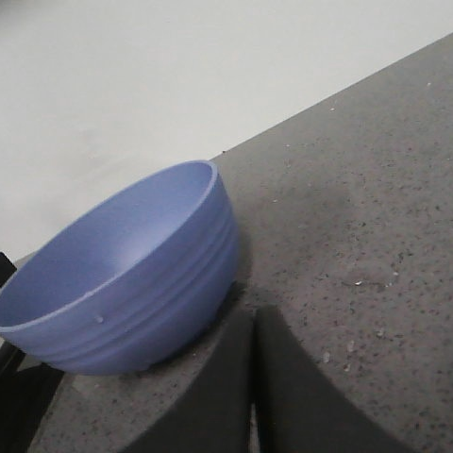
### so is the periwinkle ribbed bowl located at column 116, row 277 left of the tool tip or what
yes

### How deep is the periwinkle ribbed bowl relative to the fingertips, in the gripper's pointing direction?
0.078 m

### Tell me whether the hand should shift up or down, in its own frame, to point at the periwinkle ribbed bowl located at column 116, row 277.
down

